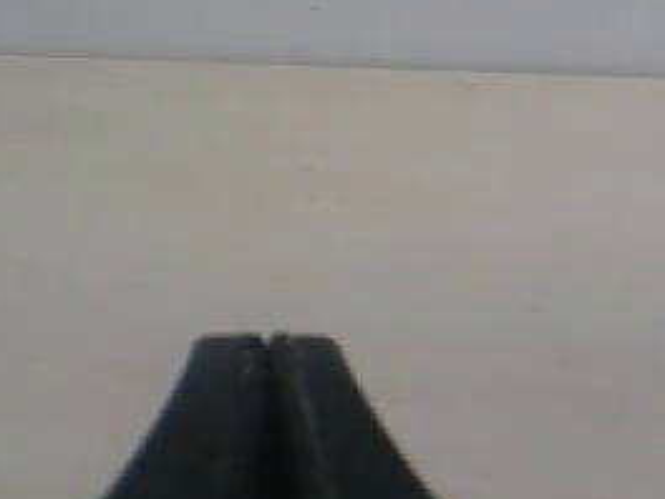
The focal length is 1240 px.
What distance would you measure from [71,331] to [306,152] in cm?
16.6

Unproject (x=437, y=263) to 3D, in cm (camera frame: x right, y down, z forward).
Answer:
(4.2, 0.5, 51.3)

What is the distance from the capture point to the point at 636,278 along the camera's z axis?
19.92 inches

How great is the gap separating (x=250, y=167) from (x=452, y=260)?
0.375 ft

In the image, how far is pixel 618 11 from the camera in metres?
0.637

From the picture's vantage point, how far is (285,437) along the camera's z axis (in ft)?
0.322

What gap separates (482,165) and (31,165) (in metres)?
0.211

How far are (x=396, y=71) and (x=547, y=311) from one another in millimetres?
219

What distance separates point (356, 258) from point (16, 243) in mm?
144

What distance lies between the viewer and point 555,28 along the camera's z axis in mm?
646

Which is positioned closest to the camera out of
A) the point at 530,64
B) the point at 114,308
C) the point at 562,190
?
the point at 114,308

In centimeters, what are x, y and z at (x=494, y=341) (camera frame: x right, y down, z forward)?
(6.0, 3.3, 47.1)

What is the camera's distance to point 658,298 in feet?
1.623

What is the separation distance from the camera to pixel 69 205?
547 millimetres

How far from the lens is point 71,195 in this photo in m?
0.556

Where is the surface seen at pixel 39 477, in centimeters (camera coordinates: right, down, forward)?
(-9.5, 7.3, 40.9)

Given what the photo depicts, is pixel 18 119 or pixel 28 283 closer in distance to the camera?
pixel 28 283

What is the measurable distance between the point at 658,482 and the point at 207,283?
7.29 inches

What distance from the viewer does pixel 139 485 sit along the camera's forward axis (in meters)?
0.089

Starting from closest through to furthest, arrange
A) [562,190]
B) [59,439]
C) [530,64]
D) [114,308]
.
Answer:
[59,439] → [114,308] → [562,190] → [530,64]

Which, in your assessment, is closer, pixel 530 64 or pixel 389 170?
pixel 389 170

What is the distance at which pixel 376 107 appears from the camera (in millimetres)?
628

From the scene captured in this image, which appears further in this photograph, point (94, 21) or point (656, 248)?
point (94, 21)
